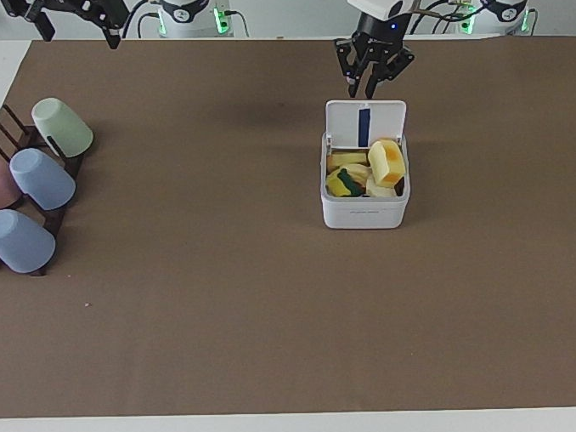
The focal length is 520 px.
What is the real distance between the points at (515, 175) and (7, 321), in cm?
92.8
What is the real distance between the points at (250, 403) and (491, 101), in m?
0.75
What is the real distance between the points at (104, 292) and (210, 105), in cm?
42.6
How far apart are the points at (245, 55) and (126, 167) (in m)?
0.37
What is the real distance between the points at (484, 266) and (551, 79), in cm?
48.8
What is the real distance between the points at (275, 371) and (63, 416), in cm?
31.5
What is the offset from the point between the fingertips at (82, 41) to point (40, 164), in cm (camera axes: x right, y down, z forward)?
-16.1, 17.7, 17.3
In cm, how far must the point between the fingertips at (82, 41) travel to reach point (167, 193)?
36.6
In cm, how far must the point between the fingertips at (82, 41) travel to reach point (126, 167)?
37.0
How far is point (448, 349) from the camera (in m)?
0.83
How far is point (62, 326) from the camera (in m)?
0.84
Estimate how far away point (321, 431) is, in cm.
76.7
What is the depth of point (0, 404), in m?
0.78
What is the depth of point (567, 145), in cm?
107.0
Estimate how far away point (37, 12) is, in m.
0.65
